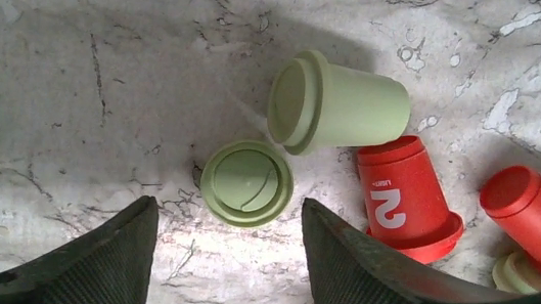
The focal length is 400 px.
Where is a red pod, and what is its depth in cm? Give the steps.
Position in the image: (411, 219)
Opposite edges: (375, 146), (433, 260)
Span in pixels = √((433 − 375)² + (260 − 146)²) = 128 px
Real span ≈ 4.6 cm
Depth = focal length × real span / span in pixels = 400 × 4.6 / 128 = 14.4 cm
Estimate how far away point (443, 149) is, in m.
0.17
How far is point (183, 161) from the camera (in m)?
0.16
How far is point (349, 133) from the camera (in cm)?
13.5
